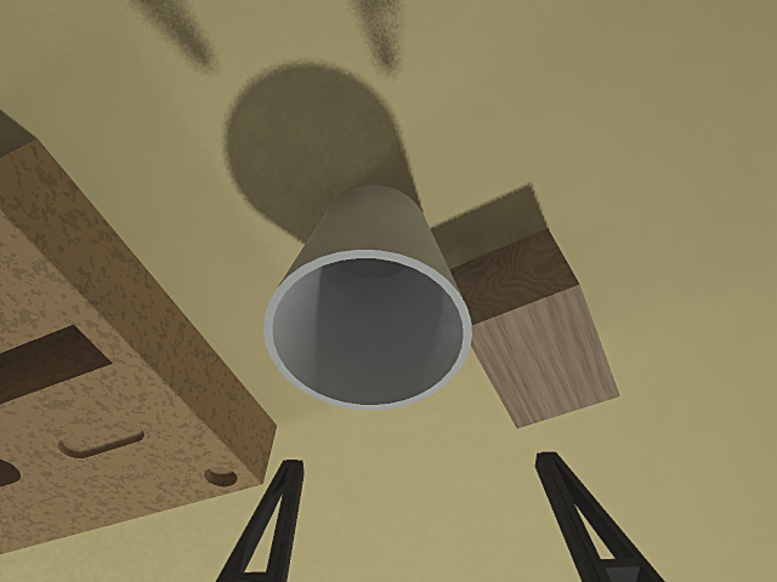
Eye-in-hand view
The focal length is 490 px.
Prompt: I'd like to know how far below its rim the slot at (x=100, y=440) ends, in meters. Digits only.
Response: 0.004

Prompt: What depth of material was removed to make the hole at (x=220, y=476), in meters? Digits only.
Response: 0.007

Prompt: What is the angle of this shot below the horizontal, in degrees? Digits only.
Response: 55

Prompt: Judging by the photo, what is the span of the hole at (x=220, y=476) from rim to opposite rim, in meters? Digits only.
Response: 0.018

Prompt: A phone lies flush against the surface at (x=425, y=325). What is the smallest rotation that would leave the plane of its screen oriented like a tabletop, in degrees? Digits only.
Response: 81

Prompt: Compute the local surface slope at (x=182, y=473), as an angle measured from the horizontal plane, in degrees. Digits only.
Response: 0

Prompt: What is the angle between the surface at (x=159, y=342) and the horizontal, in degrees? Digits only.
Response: 90

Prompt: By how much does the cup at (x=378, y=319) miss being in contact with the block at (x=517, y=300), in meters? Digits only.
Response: 0.010

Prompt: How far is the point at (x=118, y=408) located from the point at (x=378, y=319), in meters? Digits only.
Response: 0.136

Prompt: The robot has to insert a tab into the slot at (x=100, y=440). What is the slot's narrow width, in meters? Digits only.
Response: 0.017

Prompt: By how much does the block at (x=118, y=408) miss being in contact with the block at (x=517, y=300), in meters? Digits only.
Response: 0.139

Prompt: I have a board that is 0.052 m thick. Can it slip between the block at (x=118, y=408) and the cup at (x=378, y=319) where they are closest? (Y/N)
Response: Y.

